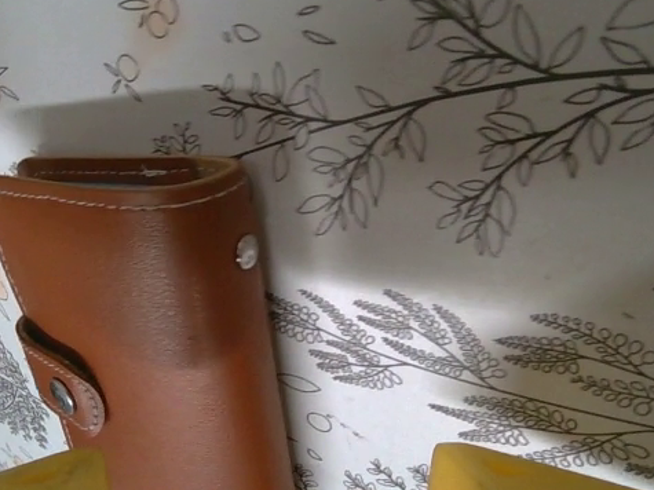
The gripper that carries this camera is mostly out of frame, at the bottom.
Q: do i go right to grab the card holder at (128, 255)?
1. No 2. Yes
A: 1
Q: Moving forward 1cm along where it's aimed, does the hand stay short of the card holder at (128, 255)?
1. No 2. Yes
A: 2
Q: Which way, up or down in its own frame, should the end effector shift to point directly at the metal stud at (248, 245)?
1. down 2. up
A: 2
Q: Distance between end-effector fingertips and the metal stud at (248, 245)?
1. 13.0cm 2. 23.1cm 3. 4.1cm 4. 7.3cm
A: 3
